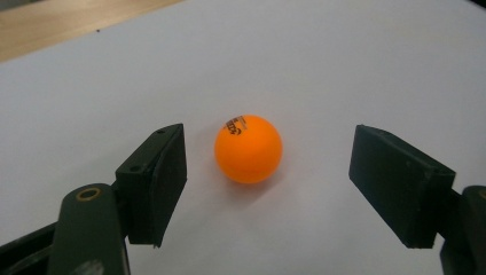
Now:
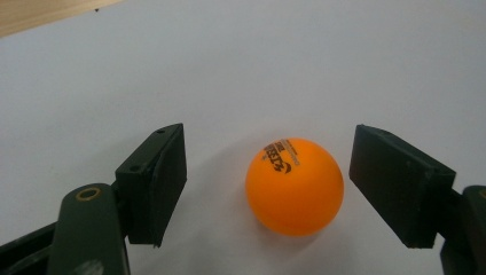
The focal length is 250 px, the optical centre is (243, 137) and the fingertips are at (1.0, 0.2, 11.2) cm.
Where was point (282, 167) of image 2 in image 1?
[235, 131]
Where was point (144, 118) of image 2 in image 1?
[141, 124]
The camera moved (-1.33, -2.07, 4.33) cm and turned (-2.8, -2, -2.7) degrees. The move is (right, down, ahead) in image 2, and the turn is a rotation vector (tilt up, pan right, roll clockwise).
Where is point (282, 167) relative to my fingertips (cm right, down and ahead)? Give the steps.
Match in image 1: (235, 131)
Lens distortion: small
Corrected for the turn = (235, 131) rotated by (2.8, 2, 2.7) degrees = (244, 119)
Shift in y = 119 - 167 = -48 px
Pixels from centre = 119 - 137 = -18 px
Depth = (focal length * move down - pixels from centre * move ahead) / shift = (250 * (-2.07) - (-18) * 4.33) / (-48) = (-517.5 - (-77.94)) / (-48) = -439.56 / (-48) = 9.2 cm
Right of the camera = (x - centre x) * depth / focal length = (282 - 243) * 9.2 / 250 = 1.4 cm
Down from the camera = (y - centre y) * depth / focal length = (167 - 137) * 9.2 / 250 = 1.1 cm
Offset = (right, down, depth) - fingertips = (1.4, 1.1, 9.2) - (1.0, 0.2, 11.2) = (0.4, 0.9, -2.0) cm
Between the fingers? yes
